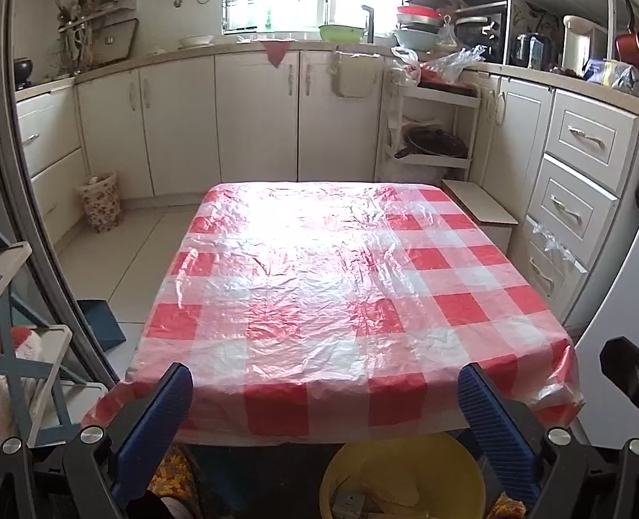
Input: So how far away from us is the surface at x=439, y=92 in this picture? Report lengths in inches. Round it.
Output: About 45in from the camera.
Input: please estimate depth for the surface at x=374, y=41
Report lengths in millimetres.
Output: Around 1618mm.
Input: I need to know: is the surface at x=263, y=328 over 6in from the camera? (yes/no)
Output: Yes
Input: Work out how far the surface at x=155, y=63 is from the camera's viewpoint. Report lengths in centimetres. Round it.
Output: About 117cm from the camera.
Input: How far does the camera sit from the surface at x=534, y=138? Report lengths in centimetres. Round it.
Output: The surface at x=534, y=138 sits about 87cm away.
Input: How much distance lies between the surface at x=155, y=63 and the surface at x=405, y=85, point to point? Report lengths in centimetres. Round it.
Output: Straight line: 110cm.
